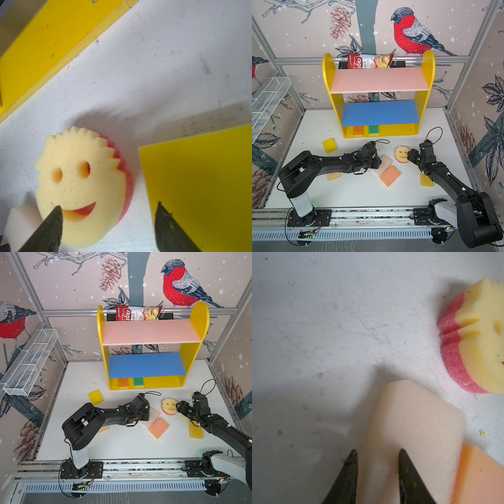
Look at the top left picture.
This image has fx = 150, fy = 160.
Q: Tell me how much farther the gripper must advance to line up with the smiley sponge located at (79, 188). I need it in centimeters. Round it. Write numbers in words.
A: four centimetres
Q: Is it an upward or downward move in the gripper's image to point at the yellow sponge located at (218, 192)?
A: up
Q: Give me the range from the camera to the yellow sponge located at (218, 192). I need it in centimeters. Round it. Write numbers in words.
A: nine centimetres
